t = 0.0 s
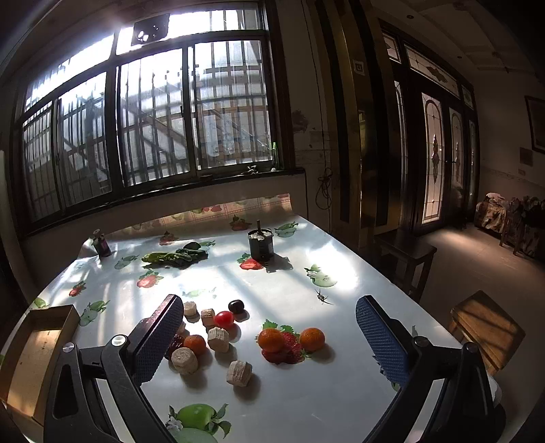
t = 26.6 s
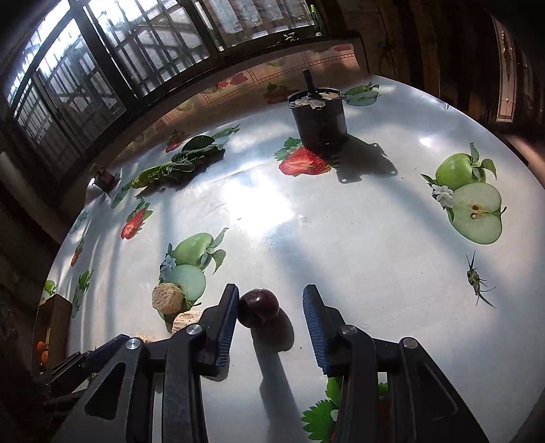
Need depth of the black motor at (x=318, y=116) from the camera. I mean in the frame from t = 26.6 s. Approximately 0.177m.
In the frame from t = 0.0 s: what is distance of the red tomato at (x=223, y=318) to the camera Approximately 0.288m.
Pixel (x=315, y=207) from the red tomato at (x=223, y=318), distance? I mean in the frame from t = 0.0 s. Approximately 1.357m.
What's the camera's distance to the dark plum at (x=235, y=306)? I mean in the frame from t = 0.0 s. Approximately 0.321m.
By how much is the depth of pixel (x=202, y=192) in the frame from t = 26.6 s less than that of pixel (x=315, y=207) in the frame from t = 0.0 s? 1.294m.
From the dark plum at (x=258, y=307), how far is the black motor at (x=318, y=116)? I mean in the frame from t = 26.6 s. Approximately 0.179m.
